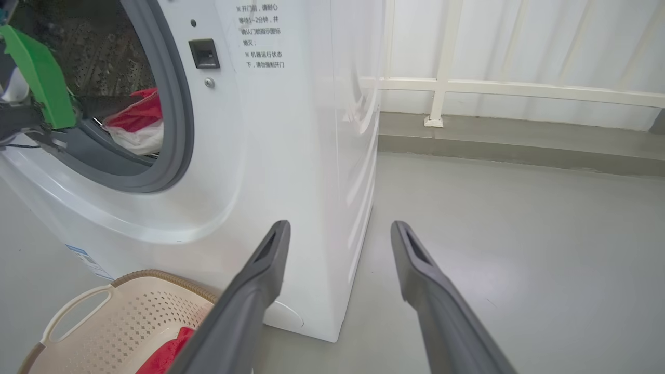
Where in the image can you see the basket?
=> (104,322)
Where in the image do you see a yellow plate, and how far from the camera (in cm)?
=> I don't see a yellow plate.
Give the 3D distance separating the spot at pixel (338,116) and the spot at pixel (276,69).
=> 7.9 centimetres
